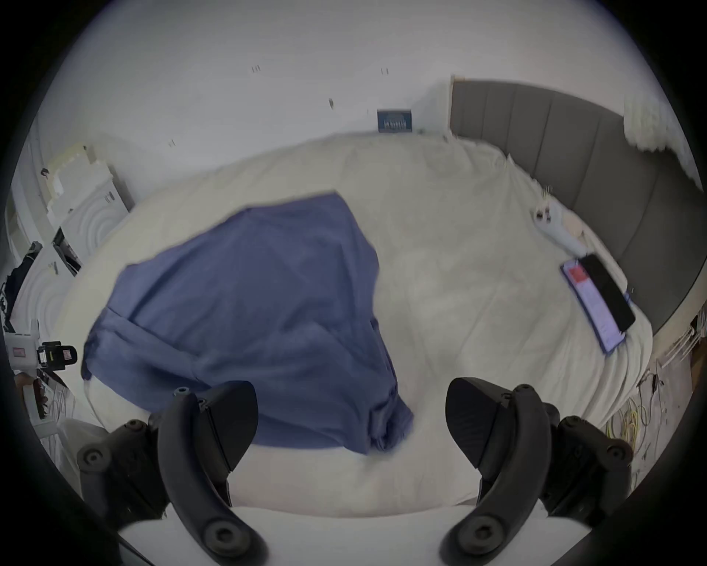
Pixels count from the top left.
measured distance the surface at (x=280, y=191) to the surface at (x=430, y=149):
48.3 cm
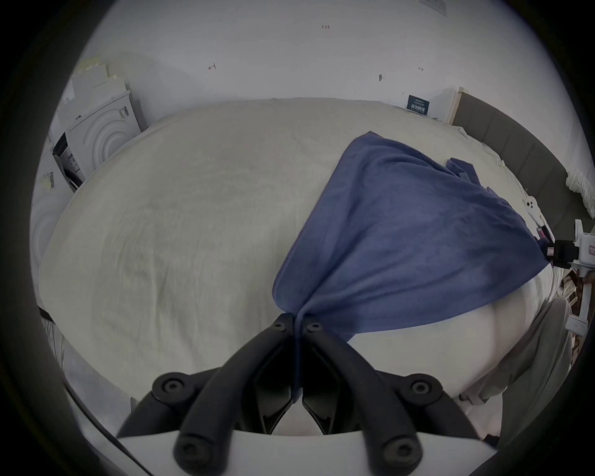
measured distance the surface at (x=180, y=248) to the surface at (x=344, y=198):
20.9 cm
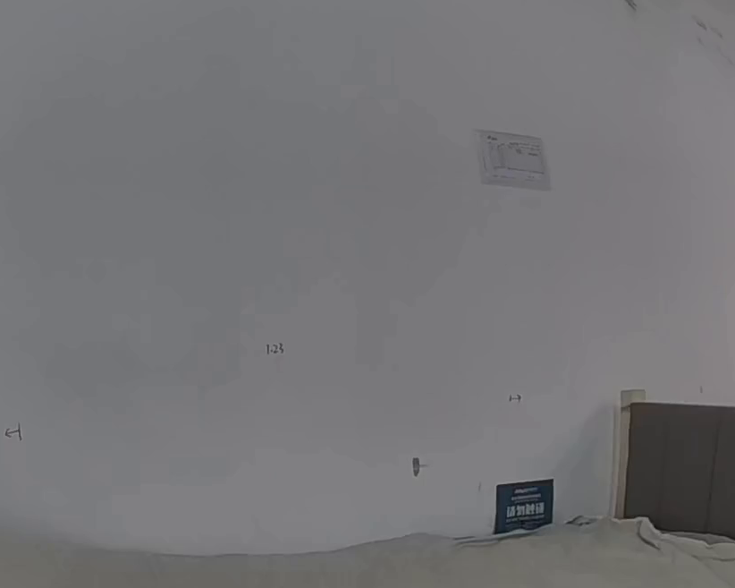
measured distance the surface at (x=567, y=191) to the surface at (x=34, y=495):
165.5 cm
